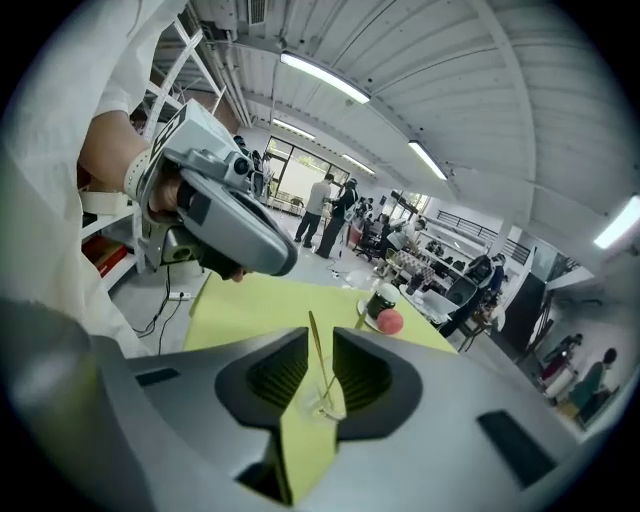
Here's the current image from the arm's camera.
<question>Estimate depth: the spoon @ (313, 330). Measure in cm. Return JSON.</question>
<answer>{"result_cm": 29.9}</answer>
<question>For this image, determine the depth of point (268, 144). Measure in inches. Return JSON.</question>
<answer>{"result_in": 154.6}</answer>
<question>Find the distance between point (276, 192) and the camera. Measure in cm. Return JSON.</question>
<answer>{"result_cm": 461.7}</answer>
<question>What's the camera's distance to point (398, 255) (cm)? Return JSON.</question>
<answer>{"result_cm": 299.8}</answer>
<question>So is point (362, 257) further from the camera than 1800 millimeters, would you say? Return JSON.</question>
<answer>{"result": true}</answer>
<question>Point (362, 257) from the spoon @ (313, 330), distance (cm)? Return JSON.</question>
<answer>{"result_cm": 372.8}</answer>
